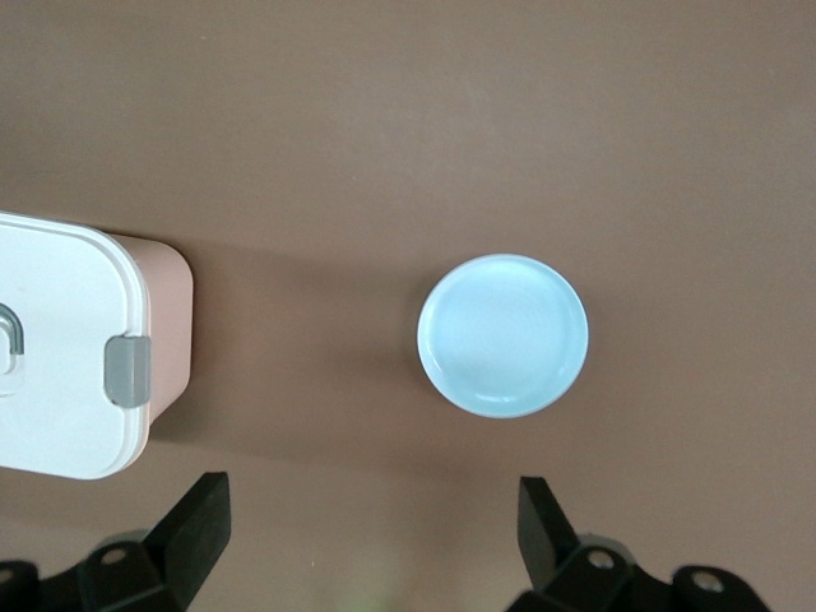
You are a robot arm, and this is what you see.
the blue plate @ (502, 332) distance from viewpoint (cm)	55.0
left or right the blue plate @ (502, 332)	right
